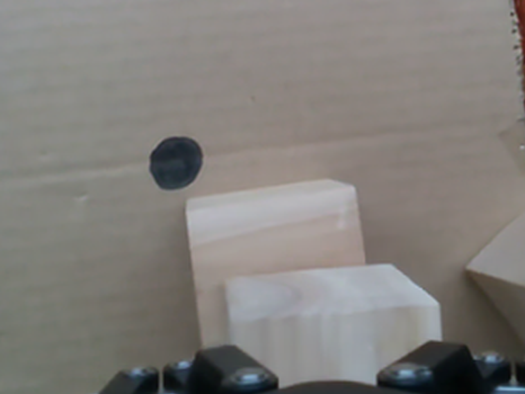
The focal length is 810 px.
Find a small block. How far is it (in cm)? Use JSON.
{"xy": [326, 324], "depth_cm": 23.3}
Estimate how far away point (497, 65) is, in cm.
36.6
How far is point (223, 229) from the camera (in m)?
0.280
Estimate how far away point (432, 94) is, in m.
0.359
